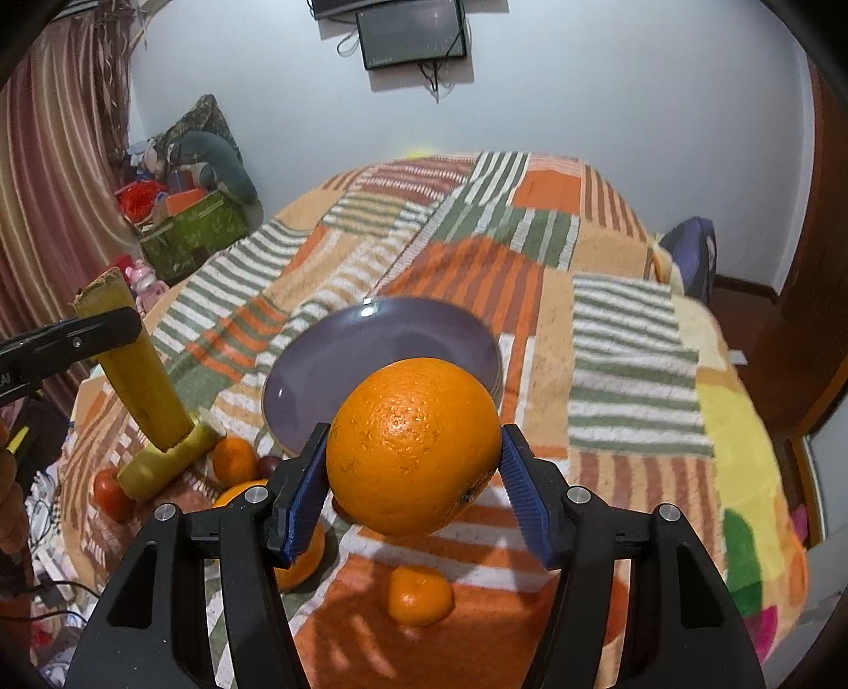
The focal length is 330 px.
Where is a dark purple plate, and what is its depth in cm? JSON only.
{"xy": [319, 369], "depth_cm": 27.8}
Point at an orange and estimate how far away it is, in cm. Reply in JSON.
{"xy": [413, 443], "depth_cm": 8.3}
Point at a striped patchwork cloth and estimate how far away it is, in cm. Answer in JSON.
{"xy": [623, 388], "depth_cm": 22.1}
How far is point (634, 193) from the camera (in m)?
1.056
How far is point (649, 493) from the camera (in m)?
0.151
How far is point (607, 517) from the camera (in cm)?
6.0
